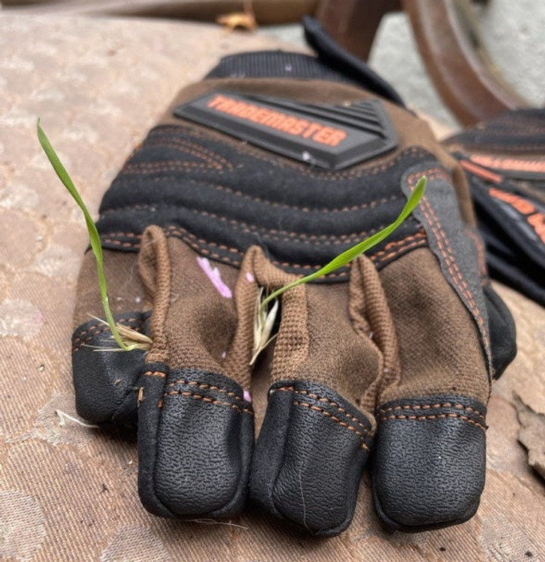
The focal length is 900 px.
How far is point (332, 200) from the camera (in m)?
0.302
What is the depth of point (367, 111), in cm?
34.4
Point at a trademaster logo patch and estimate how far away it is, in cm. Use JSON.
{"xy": [298, 126], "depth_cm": 32.9}
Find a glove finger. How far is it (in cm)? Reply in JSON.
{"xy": [190, 388], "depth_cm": 24.4}
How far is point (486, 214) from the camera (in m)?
0.361
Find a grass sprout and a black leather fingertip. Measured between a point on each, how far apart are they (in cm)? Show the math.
Grass sprout: pixel (115, 328), depth ≈ 25.1 cm
Black leather fingertip: pixel (310, 457), depth ≈ 23.8 cm
Gap in the image plane ≈ 6.3 cm
Depth gap = 25.1 - 23.8 = 1.3 cm
Total distance = √(gap in the image plane² + depth gap²) = √(6.3² + 1.3²) = 6.4 cm
